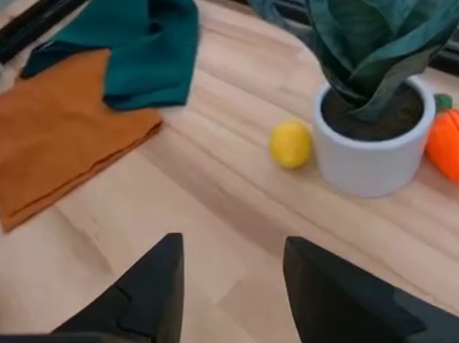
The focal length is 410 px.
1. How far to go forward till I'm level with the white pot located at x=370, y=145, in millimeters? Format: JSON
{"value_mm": 218}
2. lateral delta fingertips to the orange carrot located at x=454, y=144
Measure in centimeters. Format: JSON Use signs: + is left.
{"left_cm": -21.5}
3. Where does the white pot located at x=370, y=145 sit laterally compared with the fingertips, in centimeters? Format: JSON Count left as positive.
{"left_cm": -13.4}
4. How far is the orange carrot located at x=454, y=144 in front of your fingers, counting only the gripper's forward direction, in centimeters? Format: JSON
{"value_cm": 23.8}
